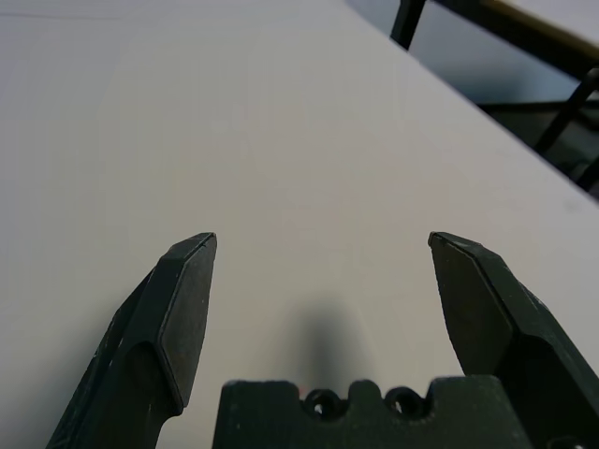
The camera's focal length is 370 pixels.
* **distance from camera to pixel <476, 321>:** 9.4 centimetres
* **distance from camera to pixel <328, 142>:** 26.1 centimetres
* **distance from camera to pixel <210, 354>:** 14.0 centimetres
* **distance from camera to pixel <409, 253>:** 19.1 centimetres
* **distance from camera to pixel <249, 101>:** 29.0 centimetres
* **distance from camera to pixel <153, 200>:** 19.5 centimetres
